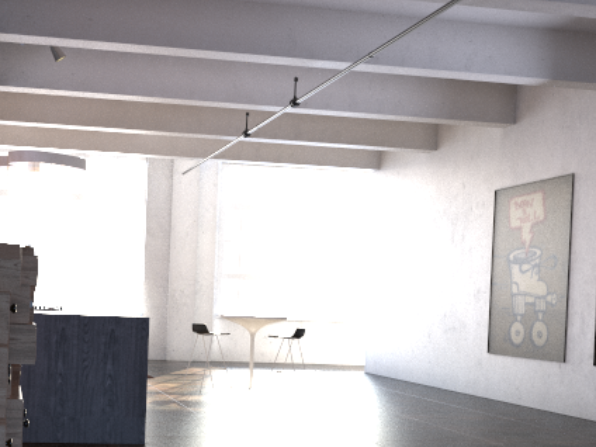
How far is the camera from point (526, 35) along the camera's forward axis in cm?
1272

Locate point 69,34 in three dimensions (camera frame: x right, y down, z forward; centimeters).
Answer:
(-211, -173, 1167)

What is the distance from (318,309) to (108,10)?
13034 millimetres

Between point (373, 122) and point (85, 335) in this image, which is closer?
point (85, 335)

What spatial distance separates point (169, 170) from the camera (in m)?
23.3

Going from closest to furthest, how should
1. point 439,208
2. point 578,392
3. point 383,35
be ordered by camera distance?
point 383,35 < point 578,392 < point 439,208

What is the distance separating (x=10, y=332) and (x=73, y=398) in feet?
15.5

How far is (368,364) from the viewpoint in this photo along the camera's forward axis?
2128 centimetres

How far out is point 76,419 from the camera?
9.20 metres

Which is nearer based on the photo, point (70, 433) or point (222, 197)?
point (70, 433)

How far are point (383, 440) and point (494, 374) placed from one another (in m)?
5.91

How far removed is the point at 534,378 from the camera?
14661mm

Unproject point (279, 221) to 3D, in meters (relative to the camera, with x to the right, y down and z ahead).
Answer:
(-0.37, -0.03, 24.01)

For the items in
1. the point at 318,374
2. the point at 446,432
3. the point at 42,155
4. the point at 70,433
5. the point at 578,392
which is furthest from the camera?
the point at 318,374

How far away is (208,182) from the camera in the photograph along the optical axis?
2346cm

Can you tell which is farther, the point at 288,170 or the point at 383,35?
the point at 288,170

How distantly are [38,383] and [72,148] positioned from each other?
11.4 meters

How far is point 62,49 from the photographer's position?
14547 mm

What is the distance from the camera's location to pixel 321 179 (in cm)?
2426

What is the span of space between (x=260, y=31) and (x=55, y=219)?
11.6 metres

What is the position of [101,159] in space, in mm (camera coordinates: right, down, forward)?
(-3606, -1161, 23035)

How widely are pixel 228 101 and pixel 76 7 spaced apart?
3.52 metres

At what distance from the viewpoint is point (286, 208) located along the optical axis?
24.1m
